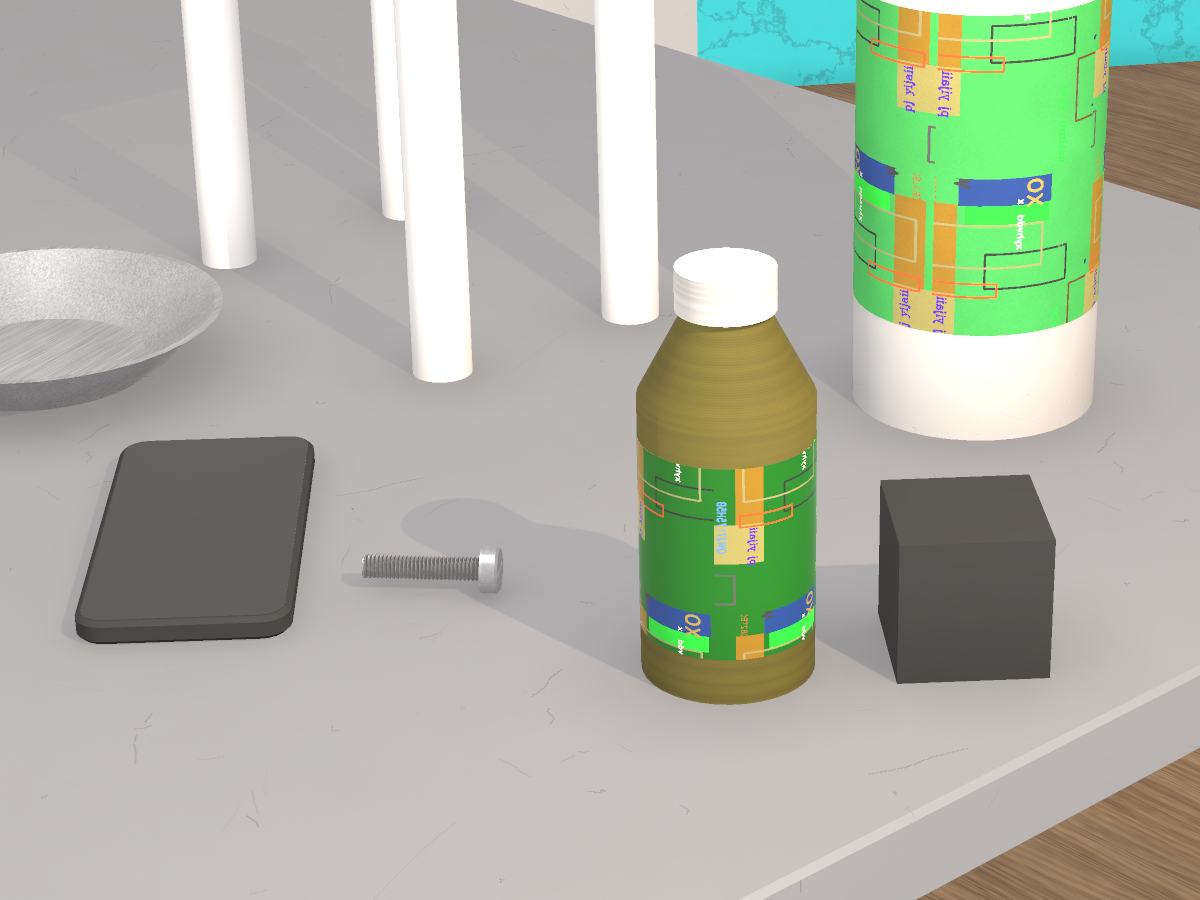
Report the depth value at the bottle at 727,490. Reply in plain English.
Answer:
Seen from the camera, the bottle at 727,490 lies at a depth of 85.9 centimeters.
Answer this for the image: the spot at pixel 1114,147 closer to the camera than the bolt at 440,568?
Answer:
No
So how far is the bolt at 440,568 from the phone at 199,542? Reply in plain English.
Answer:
Measured in 3D, the distance from the bolt at 440,568 to the phone at 199,542 is 8.4 centimeters.
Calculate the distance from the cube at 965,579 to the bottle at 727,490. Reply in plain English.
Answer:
From the cube at 965,579 to the bottle at 727,490 it is 8.0 centimeters.
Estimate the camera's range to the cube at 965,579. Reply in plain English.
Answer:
From the lens, the cube at 965,579 is about 88.3 centimeters away.
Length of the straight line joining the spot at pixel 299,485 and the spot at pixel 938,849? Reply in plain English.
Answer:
From the spot at pixel 299,485 to the spot at pixel 938,849 it is 28.4 centimeters.
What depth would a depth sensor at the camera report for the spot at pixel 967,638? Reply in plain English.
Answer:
The spot at pixel 967,638 is at a depth of 89.2 centimeters.
